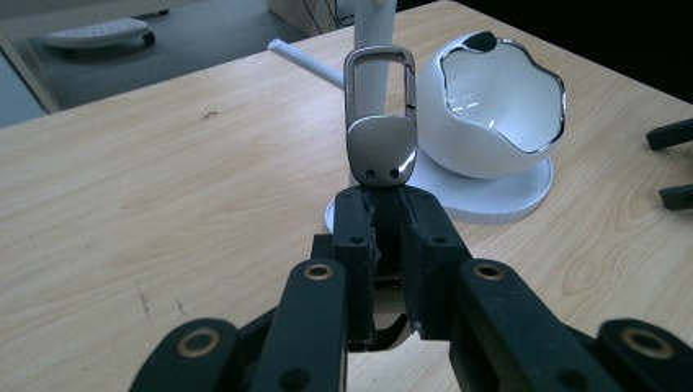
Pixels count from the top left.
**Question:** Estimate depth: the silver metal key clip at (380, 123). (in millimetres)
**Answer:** approx. 113 mm

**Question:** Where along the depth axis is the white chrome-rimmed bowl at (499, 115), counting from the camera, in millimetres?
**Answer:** approx. 361 mm

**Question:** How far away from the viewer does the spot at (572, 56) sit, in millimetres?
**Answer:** approx. 545 mm

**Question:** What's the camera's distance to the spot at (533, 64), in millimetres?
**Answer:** approx. 332 mm

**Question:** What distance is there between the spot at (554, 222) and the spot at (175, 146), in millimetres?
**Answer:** approx. 379 mm

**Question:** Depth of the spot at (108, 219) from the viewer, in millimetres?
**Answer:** approx. 302 mm

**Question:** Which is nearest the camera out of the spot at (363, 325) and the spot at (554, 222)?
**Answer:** the spot at (363, 325)

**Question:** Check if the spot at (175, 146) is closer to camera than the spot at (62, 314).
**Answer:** no

